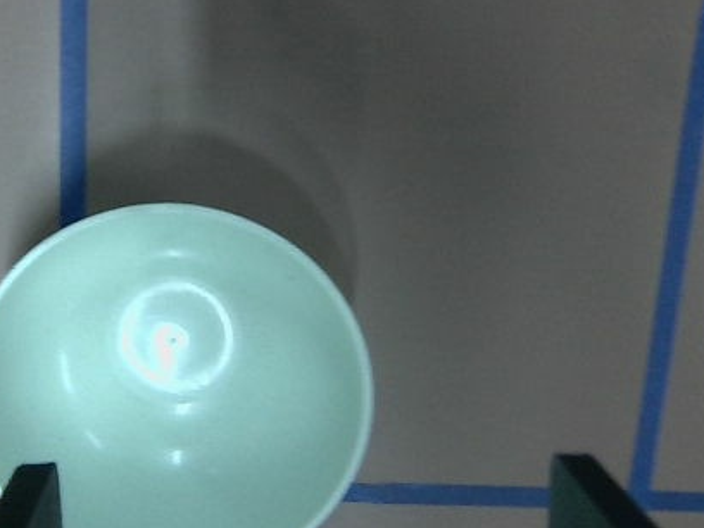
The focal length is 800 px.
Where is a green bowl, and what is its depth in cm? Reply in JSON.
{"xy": [169, 354], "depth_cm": 30.8}
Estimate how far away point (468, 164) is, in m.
0.312
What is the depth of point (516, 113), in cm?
30.9
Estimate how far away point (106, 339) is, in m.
0.304
